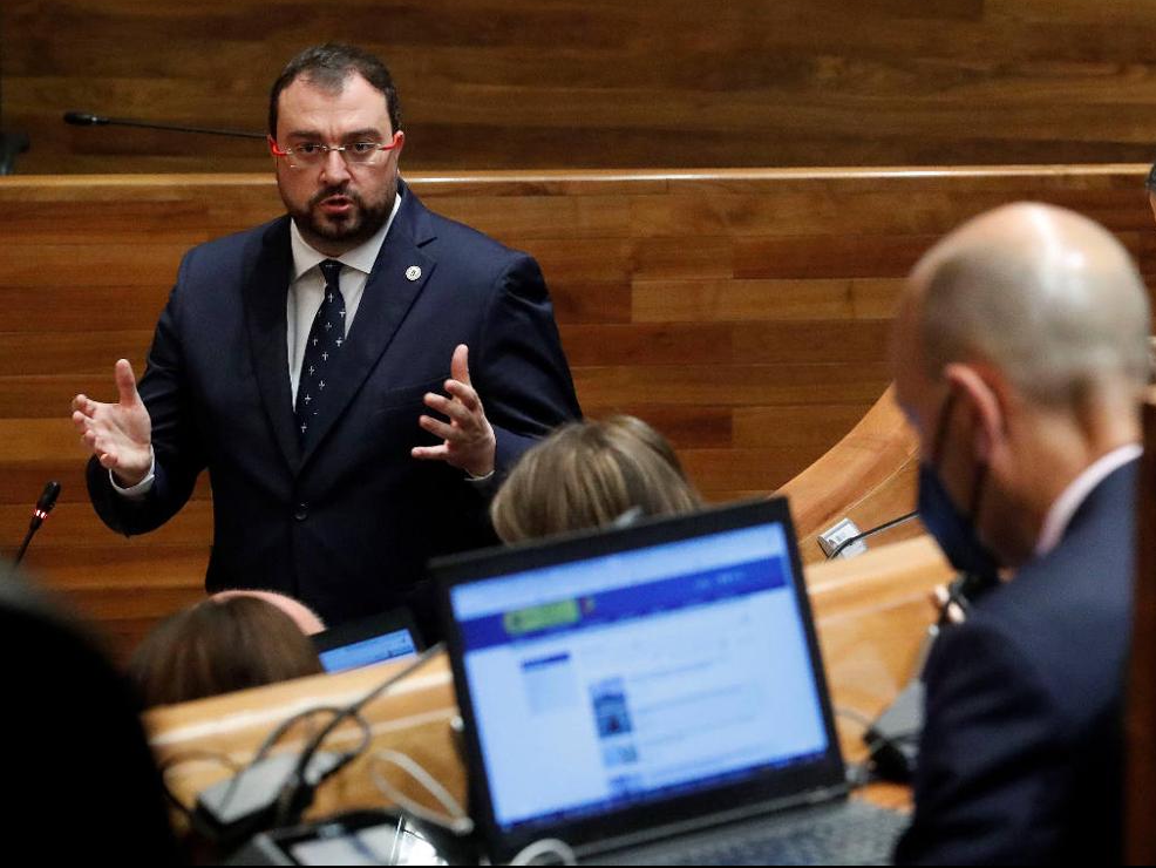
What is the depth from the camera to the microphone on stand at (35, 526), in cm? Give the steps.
Edges: (57, 480), (14, 565)
Real size across the view ≈ 11.8 cm
Size in the image = sqrt((57 - 14)^2 + (565 - 480)^2) = 95 px
Focal length ≈ 7150 px
Depth = focal length * real size / size in the image = 7150 * 11.8 / 95 = 888.1 cm
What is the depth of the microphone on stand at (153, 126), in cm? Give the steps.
Edges: (62, 118), (264, 134)
Real size across the view ≈ 28.1 cm
Size in the image = sqrt((264 - 62)^2 + (134 - 118)^2) = 203 px
Depth = focal length * real size / size in the image = 7150 * 28.1 / 203 = 989.7 cm
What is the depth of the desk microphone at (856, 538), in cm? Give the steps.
Edges: (819, 548), (917, 513)
Real size across the view ≈ 12.8 cm
Size in the image = sqrt((917 - 819)^2 + (548 - 513)^2) = 104 px
Depth = focal length * real size / size in the image = 7150 * 12.8 / 104 = 880.0 cm
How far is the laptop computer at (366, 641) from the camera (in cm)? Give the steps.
Edges: (318, 656), (417, 629)
Real size across the view ≈ 12.1 cm
Size in the image = sqrt((417 - 318)^2 + (656 - 629)^2) = 103 px
Depth = focal length * real size / size in the image = 7150 * 12.1 / 103 = 840.0 cm
